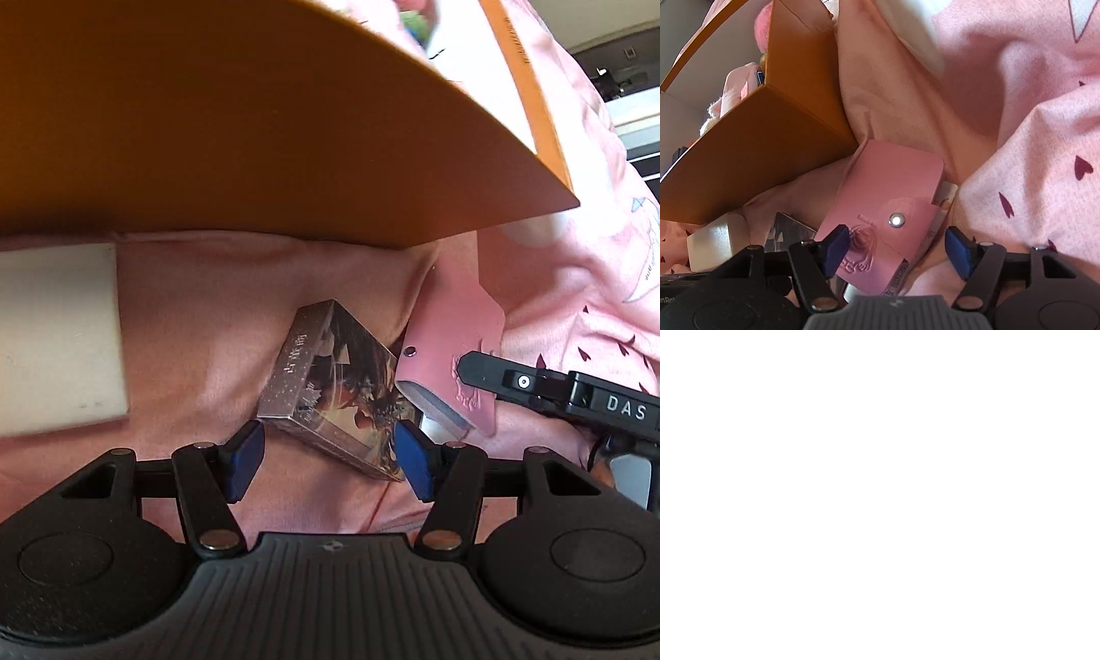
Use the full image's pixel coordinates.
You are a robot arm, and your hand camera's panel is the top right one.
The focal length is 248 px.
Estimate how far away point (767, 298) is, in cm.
5.2
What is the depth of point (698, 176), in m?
0.166
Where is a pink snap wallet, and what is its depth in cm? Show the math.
Pixel: (884, 205)
Endpoints: (850, 283), (919, 150)
Span in the image = √((919 − 850)² + (283 − 150)²) = 150 px
Real span ≈ 10.3 cm
Depth = focal length × real span ÷ span in the image = 248 × 10.3 ÷ 150 = 17.0 cm
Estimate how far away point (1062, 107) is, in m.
0.086
